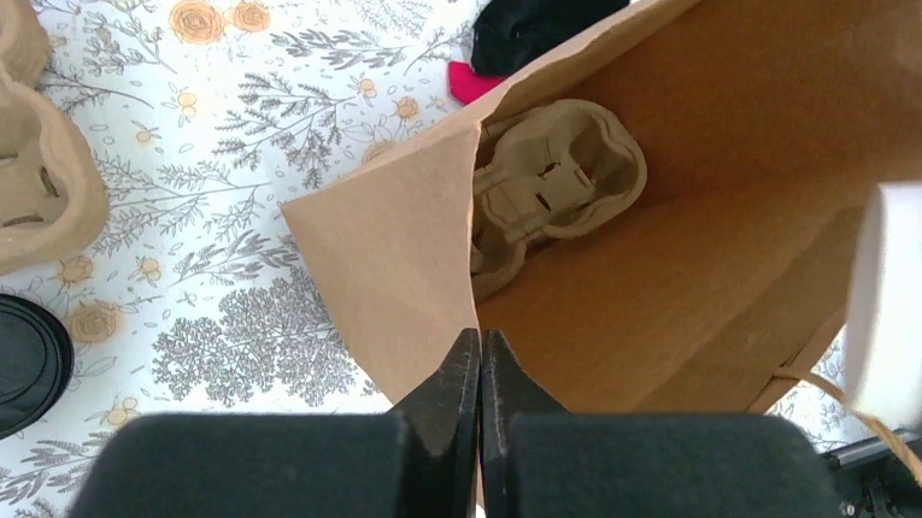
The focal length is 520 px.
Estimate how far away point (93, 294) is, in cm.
36.0
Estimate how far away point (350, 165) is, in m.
0.43
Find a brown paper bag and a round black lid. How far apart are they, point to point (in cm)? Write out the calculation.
Brown paper bag: at (796, 87), depth: about 28.7 cm
Round black lid: at (25, 347), depth: about 32.7 cm
Difference in the image plane: about 49.2 cm
Depth difference = 32.7 - 28.7 = 4.0 cm
Total distance = sqrt(difference in the image plane^2 + depth difference^2) = sqrt(49.2^2 + 4.0^2) = 49.4 cm
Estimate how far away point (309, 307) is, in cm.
40.3
